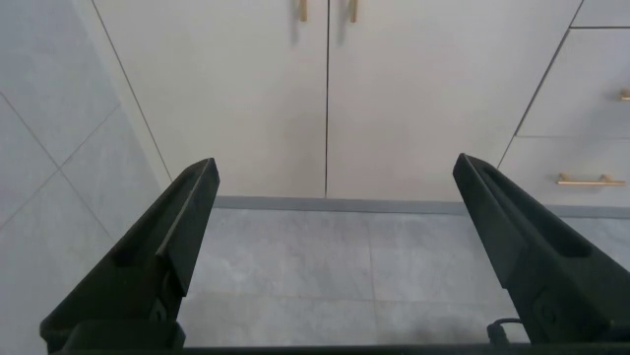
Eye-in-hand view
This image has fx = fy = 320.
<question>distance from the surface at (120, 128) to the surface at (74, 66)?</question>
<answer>~15.1 centimetres.</answer>
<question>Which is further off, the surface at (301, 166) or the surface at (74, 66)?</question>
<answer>The surface at (301, 166).</answer>
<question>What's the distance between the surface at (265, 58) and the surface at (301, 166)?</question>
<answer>~27.2 centimetres.</answer>
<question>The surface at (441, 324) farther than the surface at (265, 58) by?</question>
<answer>~15.6 centimetres.</answer>
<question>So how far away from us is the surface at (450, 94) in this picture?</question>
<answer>~62.9 centimetres.</answer>
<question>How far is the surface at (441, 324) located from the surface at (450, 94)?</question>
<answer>~52.2 centimetres.</answer>
